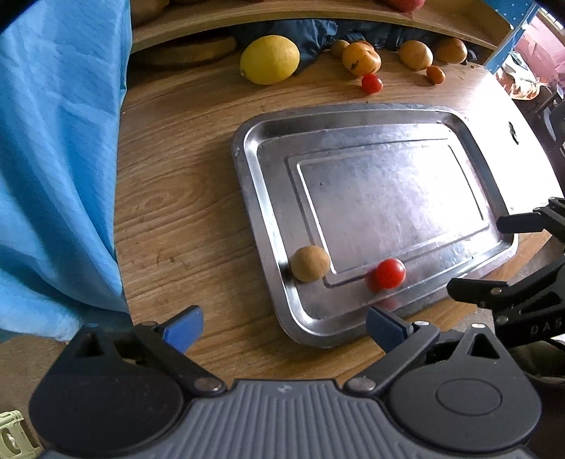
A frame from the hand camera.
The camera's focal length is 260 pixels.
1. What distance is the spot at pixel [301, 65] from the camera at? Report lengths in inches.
9.9 inches
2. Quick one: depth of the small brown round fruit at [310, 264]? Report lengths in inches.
6.6 inches
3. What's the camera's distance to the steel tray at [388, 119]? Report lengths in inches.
9.3 inches
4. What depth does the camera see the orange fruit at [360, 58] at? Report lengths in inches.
9.1 inches
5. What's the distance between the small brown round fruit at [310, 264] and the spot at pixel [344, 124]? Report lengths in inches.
5.9 inches
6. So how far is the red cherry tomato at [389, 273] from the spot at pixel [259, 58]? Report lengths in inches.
8.8 inches
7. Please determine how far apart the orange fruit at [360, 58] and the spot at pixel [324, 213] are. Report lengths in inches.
7.6 inches
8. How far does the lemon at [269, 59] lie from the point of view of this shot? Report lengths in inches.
8.1 inches
